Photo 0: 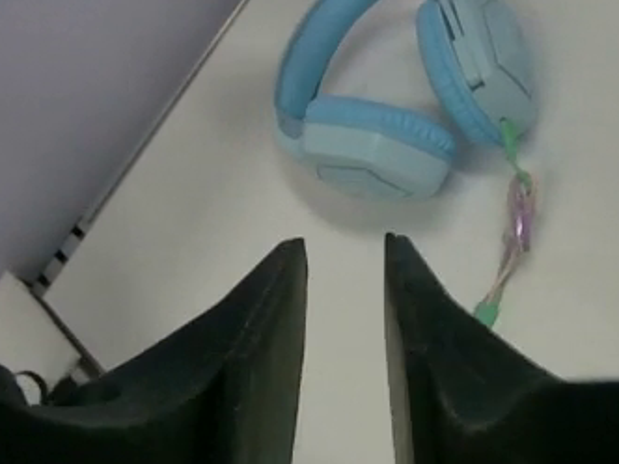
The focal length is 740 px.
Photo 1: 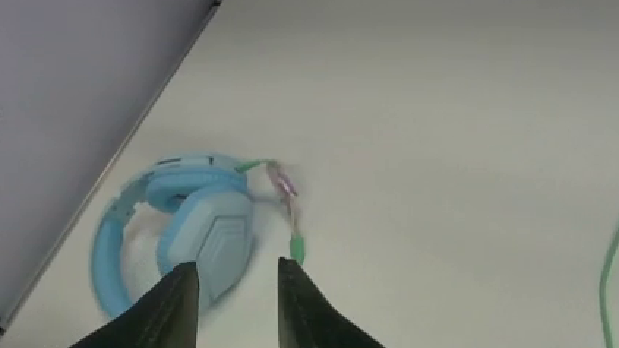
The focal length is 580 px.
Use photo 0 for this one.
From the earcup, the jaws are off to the left as seen in the photo.
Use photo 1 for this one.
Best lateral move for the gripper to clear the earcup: right.
